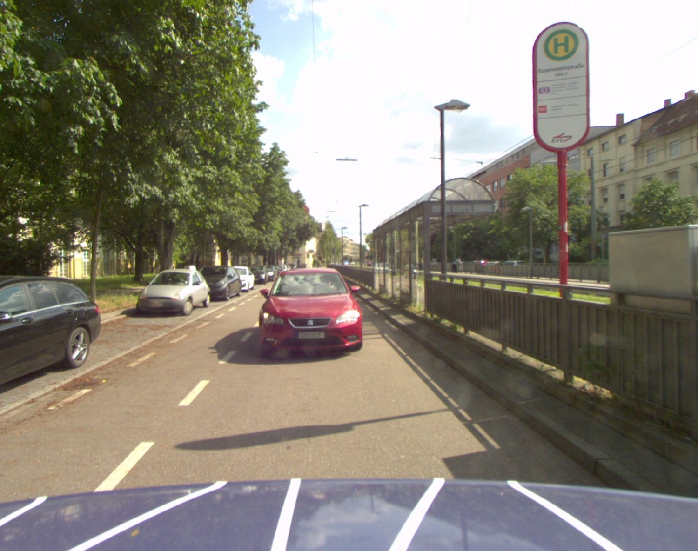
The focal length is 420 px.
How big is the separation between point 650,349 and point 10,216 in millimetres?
19160

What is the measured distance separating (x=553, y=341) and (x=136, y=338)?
8559mm

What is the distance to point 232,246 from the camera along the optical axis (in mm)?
36380

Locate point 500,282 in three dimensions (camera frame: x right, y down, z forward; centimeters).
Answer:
(910, 43, 2798)

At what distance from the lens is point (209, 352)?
812 centimetres

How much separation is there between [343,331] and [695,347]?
15.1ft

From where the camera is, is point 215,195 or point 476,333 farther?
point 215,195

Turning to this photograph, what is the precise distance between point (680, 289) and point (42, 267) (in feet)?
113

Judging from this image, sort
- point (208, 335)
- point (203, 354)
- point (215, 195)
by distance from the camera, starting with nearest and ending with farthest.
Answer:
point (203, 354) < point (208, 335) < point (215, 195)

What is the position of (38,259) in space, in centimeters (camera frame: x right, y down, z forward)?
(-2182, -113, 2701)

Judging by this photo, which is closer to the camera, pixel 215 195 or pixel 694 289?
pixel 694 289

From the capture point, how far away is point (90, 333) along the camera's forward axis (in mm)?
6589

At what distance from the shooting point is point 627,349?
11.8ft

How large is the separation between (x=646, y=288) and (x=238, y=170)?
20.8m

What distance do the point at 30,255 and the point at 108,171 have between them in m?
19.7

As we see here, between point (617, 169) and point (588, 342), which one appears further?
point (617, 169)

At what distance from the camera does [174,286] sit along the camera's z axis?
46.0 ft

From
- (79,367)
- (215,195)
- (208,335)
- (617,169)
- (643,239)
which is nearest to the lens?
(79,367)

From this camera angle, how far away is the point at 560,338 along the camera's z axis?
4565 mm

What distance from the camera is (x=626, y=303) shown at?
372 centimetres

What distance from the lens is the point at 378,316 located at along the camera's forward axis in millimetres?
12595

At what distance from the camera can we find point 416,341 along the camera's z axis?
27.2 ft

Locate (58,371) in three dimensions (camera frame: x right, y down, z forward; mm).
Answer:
(-4376, 1443, 5853)
